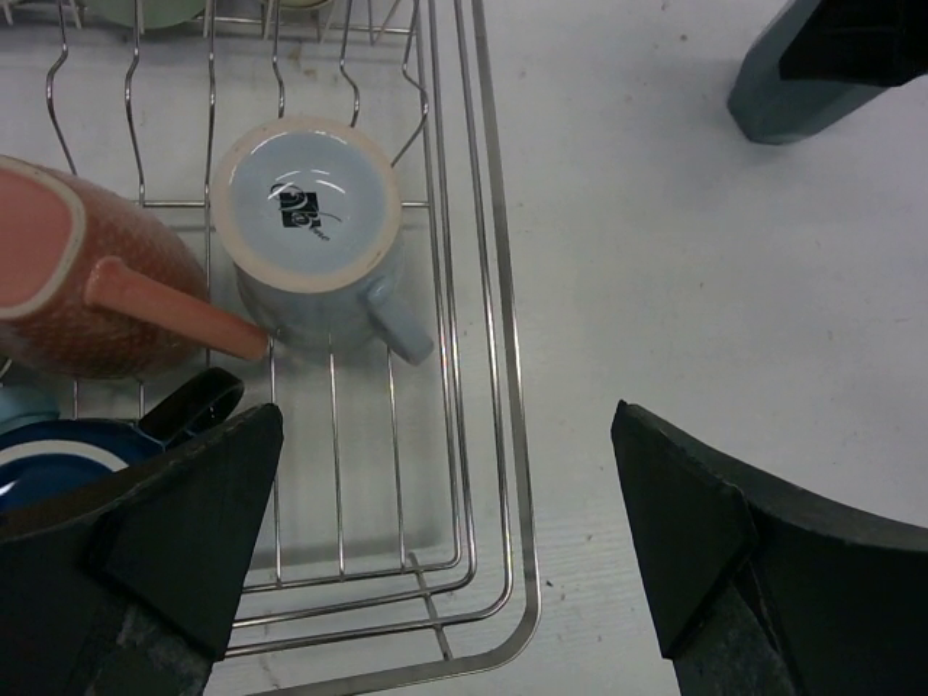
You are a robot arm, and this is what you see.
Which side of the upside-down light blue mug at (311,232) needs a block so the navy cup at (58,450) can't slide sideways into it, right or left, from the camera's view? Left
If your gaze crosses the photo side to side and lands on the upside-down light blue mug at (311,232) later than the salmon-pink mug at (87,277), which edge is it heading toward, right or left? Right
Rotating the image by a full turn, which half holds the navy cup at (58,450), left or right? Left
